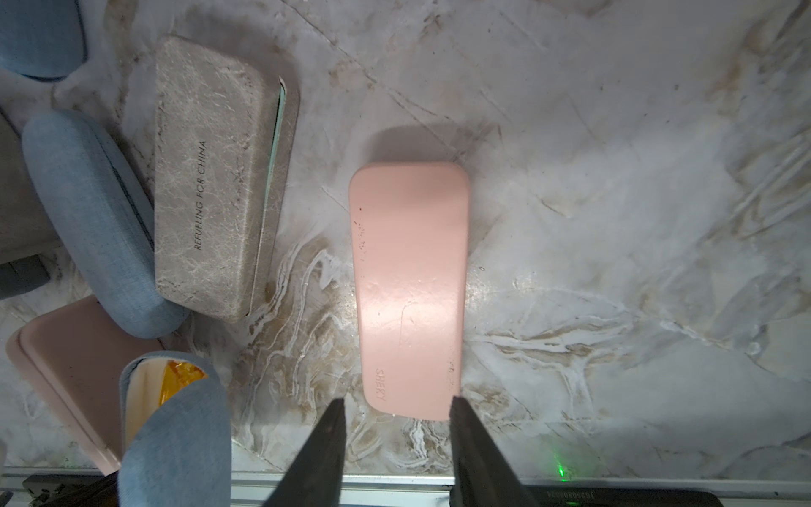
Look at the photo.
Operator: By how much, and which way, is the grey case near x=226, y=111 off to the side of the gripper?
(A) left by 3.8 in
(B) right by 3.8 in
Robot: (A) left by 3.8 in
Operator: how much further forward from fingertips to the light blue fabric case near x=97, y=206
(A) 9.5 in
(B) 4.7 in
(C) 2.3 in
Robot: (B) 4.7 in
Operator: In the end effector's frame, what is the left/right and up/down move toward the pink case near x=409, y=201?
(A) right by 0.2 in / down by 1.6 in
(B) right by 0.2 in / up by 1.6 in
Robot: (B) right by 0.2 in / up by 1.6 in
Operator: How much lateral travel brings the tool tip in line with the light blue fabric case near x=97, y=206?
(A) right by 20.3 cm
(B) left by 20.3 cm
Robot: (B) left by 20.3 cm
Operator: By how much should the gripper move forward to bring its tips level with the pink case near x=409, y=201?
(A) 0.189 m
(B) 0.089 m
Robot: (B) 0.089 m
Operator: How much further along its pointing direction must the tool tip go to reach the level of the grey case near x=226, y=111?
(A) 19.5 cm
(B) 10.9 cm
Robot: (B) 10.9 cm
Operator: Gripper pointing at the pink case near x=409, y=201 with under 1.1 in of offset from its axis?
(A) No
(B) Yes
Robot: (A) No
